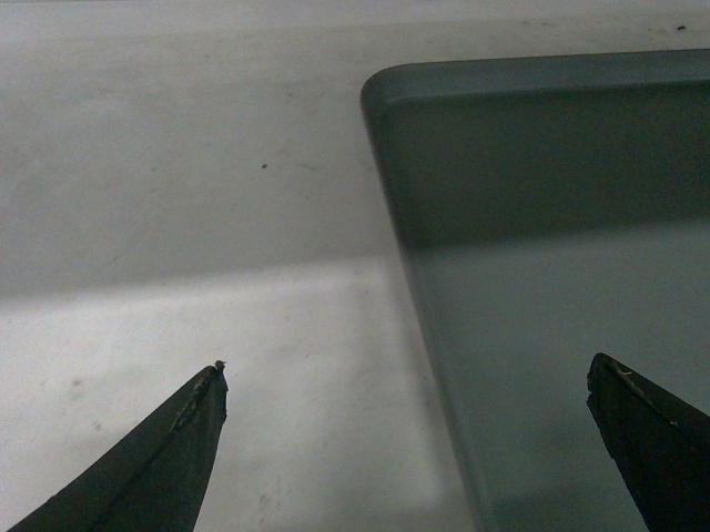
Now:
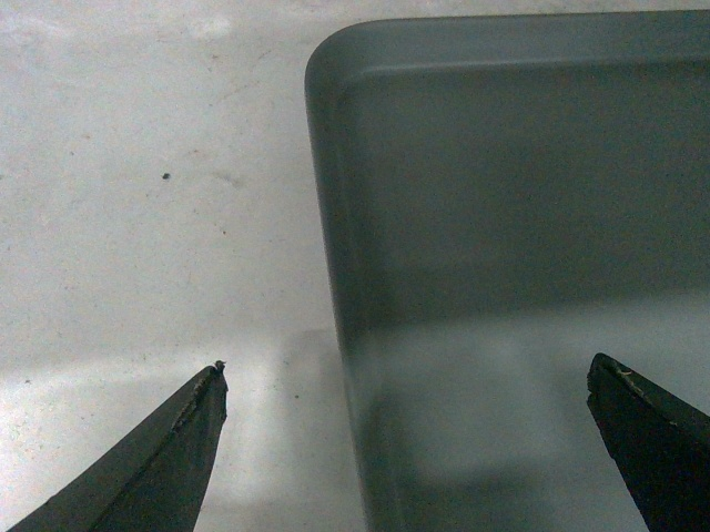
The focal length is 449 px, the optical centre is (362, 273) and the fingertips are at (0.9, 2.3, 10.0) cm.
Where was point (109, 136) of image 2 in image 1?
[222, 144]
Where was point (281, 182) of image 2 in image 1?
[345, 168]
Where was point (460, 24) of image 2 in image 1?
[461, 66]
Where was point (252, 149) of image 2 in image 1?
[322, 149]
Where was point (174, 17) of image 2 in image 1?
[260, 71]
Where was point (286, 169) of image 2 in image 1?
[348, 161]
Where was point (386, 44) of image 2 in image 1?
[411, 81]
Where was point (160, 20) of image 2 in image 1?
[250, 73]
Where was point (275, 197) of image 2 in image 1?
[342, 177]
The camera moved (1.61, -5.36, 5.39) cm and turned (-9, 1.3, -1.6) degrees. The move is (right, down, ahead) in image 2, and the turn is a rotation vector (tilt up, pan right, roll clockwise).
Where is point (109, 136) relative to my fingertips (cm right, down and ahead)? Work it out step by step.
Same point in image 1: (222, 144)
Lens distortion: small
With the camera's turn undone = (222, 144) rotated by (9, -1.3, 1.6) degrees = (207, 58)
Disparity in x = 207 − 109 = 98 px
Pixels from centre = 207 − 362 = -155 px
Depth = (focal length × move right − pixels from centre × move ahead) ÷ disparity = (449 × 1.61 − (-155) × 5.39) ÷ 98 = (722.89 − (-835.45)) ÷ 98 = 1558.34 ÷ 98 = 15.9 cm
Right of the camera = (x − centre x) × depth ÷ focal length = (109 − 362) × 15.9 ÷ 449 = -9.0 cm
Down from the camera = (y − centre y) × depth ÷ focal length = (136 − 273) × 15.9 ÷ 449 = -4.9 cm
Offset = (right, down, depth) − fingertips = (-9.0, -4.9, 15.9) − (0.9, 2.3, 10.0) = (-9.9, -7.2, 5.9) cm
Between the fingers? no
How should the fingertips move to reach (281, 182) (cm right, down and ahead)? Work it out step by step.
Same point in image 1: (345, 168)
Lens distortion: small
With the camera's turn undone = (345, 168) rotated by (9, -1.3, 1.6) degrees = (338, 89)
Disparity in y = 89 − 182 = -93 px
Pixels from centre = 89 − 273 = -184 px
Depth = (focal length × move down − pixels from centre × move ahead) ÷ disparity = (449 × (-5.36) − (-184) × 5.39) ÷ (-93) = (-2406.64 − (-991.76)) ÷ (-93) = -1414.88 ÷ (-93) = 15.2 cm
Right of the camera = (x − centre x) × depth ÷ focal length = (281 − 362) × 15.2 ÷ 449 = -2.7 cm
Down from the camera = (y − centre y) × depth ÷ focal length = (182 − 273) × 15.2 ÷ 449 = -3.1 cm
Offset = (right, down, depth) − fingertips = (-2.7, -3.1, 15.2) − (0.9, 2.3, 10.0) = (-3.6, -5.4, 5.2) cm
Between the fingers? no
